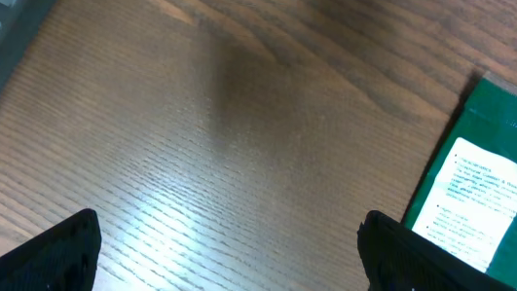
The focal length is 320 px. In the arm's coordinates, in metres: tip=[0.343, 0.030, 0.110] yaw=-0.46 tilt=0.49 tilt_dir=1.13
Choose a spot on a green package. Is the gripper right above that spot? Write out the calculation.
Green package: at (472, 213)
Where the gripper would land: (227, 173)
Gap right in the picture ~ 0.158 m
Gap up in the picture ~ -0.022 m
Picture right, in the arm's axes = (cos(yaw), sin(yaw)) = (cos(-0.46), sin(-0.46)) = (0.896, -0.444)
Picture up, in the arm's axes = (-sin(yaw), cos(yaw)) = (0.444, 0.896)
Move = gap right * picture right + gap up * picture up = 0.158 * (0.896, -0.444) + (-0.022) * (0.444, 0.896) = (0.132, -0.090) m
Goal = tip + move = (0.343, 0.030) + (0.132, -0.090) = (0.475, -0.060) m
Length of the move = sqrt(0.132**2 + (-0.090)**2) = 0.160 m
Lined up (within 0.02 m)? 0.160 >= 0.02, so no
